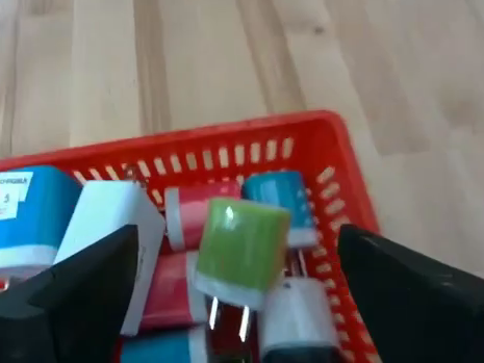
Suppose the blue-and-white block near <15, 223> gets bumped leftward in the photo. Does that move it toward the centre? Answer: No
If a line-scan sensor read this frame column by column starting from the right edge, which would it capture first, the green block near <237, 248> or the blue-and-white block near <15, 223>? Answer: The green block
